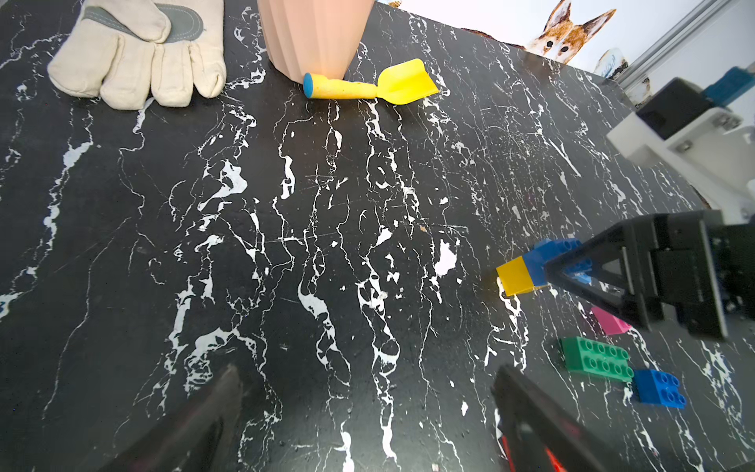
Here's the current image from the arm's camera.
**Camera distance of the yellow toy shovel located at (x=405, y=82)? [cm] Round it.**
around 39cm

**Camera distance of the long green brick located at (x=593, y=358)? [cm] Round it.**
around 27cm

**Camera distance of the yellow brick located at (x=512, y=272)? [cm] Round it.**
around 29cm

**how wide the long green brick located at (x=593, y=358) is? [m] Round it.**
around 0.03m

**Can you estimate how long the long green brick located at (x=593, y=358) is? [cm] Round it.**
around 7cm

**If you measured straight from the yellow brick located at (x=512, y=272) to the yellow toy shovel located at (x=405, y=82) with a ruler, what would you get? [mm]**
around 287mm

